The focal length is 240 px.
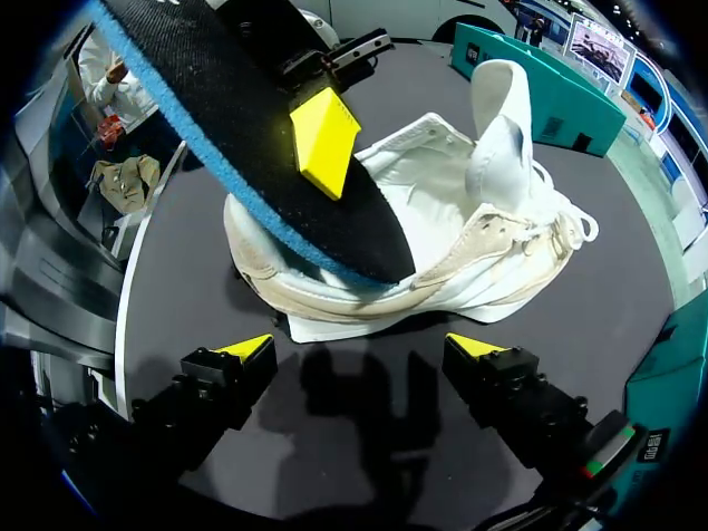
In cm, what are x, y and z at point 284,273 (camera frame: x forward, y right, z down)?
(9.7, -2.9, 0.4)

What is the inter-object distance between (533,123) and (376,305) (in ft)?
1.32

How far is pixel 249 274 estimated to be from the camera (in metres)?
0.10

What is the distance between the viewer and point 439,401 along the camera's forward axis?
0.488 ft

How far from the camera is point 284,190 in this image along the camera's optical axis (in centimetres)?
6.2

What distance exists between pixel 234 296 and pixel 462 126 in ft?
1.21

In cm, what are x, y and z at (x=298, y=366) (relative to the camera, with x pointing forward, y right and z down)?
(16.9, -4.3, 7.9)

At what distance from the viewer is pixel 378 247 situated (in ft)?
0.33

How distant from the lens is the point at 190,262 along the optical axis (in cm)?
21.7

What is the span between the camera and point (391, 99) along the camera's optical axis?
0.32 meters

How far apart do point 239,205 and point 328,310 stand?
0.210 ft

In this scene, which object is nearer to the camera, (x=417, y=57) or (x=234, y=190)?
(x=234, y=190)

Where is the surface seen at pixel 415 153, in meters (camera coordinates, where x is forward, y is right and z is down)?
(0.122, 0.035, -0.064)

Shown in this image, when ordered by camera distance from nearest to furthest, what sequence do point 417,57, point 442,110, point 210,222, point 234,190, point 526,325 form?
1. point 234,190
2. point 526,325
3. point 210,222
4. point 442,110
5. point 417,57

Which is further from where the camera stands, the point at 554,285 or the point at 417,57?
the point at 417,57

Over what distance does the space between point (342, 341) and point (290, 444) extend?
0.323 feet

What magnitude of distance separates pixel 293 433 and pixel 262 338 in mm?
104

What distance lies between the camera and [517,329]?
164mm

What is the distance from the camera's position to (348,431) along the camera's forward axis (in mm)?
145

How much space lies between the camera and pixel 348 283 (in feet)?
0.35

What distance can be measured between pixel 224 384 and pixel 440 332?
0.15 m

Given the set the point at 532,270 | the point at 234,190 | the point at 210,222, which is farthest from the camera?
the point at 210,222
